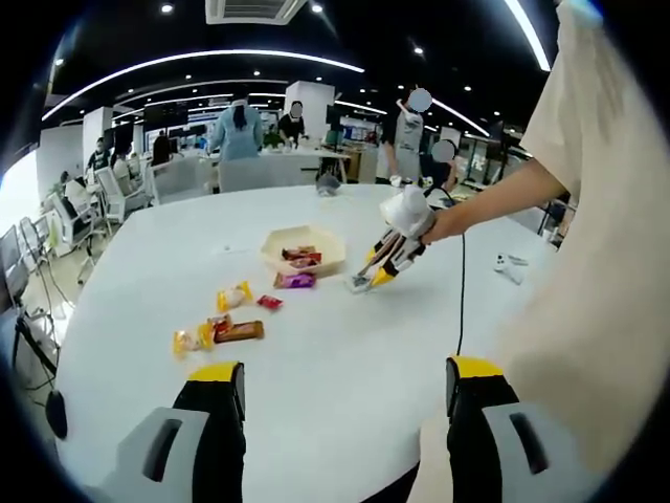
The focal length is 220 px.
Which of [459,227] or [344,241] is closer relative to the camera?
[459,227]

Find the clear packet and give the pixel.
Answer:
(359, 283)

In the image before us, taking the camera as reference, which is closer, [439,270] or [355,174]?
[439,270]

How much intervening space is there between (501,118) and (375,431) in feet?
21.64

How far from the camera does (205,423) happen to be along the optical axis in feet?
0.15

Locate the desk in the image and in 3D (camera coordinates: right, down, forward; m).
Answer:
(345, 346), at (0.008, 0.139, 0.334)

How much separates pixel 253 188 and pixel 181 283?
0.89 meters

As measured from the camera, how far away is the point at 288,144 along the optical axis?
289.0 cm

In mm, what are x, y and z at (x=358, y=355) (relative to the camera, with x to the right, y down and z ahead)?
(27, 150, 319)

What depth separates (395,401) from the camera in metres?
0.25

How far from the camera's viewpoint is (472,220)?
33.2cm

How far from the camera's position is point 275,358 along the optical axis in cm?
29.6

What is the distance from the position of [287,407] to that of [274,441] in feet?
0.17

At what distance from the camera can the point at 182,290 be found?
37.7cm

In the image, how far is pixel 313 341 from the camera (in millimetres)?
336

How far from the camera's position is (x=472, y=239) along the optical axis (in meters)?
0.81

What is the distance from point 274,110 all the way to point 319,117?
1.50 metres

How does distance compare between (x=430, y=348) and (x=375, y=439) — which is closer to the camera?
(x=375, y=439)

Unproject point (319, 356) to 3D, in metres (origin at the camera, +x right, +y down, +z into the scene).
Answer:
(-0.032, 0.148, 0.311)
